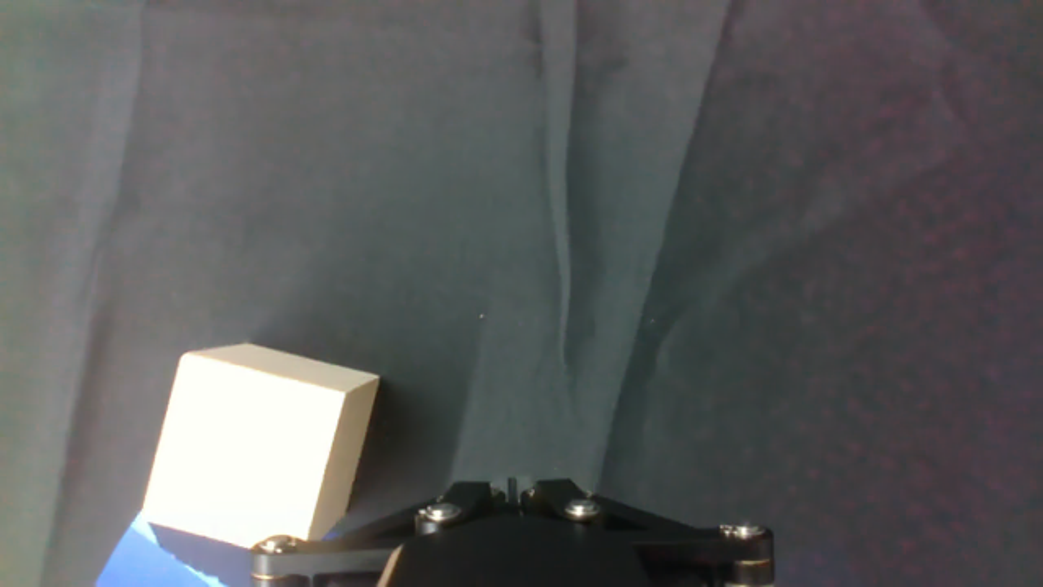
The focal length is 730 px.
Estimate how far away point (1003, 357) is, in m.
0.307
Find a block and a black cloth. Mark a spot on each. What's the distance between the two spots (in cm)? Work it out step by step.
Block: pixel (269, 408), depth ≈ 25.5 cm
Black cloth: pixel (649, 220), depth ≈ 31.3 cm
Difference across the image ≈ 15.7 cm
Depth difference = 31.3 − 25.5 = 5.8 cm
Total distance = √(difference across the image² + depth difference²) = √(15.7² + 5.8²) = 16.7 cm
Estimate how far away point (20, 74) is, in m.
0.320
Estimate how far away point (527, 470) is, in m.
0.310
